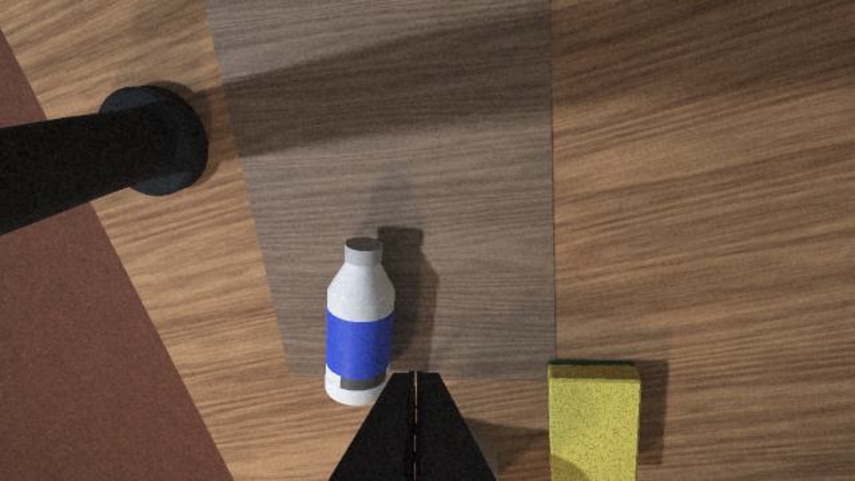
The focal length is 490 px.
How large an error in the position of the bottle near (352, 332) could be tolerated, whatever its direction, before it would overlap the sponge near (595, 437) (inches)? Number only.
5
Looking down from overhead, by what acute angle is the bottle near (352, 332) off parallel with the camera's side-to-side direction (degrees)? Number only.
84
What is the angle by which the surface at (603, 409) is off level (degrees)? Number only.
0
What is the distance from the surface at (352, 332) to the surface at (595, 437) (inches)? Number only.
9
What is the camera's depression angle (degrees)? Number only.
67
